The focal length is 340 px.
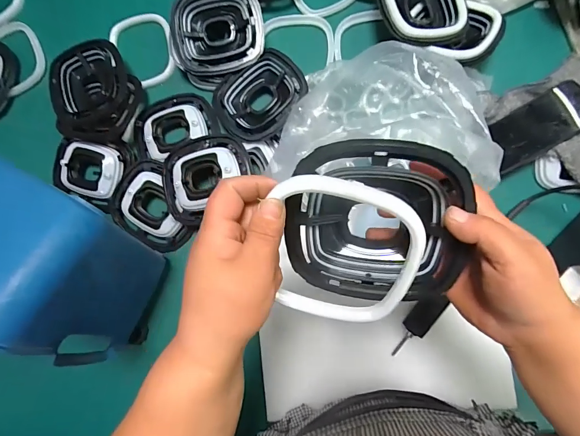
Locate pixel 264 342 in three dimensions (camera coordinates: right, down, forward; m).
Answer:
(-0.039, 0.192, 0.523)

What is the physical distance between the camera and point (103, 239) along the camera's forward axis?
0.35 m

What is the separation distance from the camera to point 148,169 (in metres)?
0.56

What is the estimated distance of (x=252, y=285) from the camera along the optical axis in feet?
0.71

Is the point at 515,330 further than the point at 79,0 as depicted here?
No

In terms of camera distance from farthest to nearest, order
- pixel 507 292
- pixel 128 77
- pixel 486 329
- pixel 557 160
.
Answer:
pixel 128 77 → pixel 557 160 → pixel 486 329 → pixel 507 292

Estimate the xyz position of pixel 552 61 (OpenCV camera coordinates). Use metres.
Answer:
(0.402, -0.239, 0.516)

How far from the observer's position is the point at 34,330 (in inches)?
12.19

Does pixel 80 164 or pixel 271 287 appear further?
pixel 80 164

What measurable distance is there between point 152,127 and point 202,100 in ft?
0.31

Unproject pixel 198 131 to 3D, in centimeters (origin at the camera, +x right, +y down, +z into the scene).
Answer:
(-14.9, -14.2, 55.1)

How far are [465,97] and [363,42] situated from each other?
0.721 ft

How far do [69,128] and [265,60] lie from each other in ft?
1.15

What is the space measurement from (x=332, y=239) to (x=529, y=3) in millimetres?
552

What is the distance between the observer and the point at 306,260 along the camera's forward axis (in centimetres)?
29.5

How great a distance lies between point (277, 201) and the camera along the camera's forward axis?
23.3 centimetres

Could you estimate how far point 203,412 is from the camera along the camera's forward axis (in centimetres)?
22.9

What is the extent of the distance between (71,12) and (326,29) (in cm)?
55.0

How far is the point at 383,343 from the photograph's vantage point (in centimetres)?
49.4

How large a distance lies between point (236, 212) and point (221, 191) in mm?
18

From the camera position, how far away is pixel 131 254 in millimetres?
402

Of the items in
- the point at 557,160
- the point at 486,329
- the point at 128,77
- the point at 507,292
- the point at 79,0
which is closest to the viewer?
the point at 507,292

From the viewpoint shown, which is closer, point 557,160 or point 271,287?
point 271,287
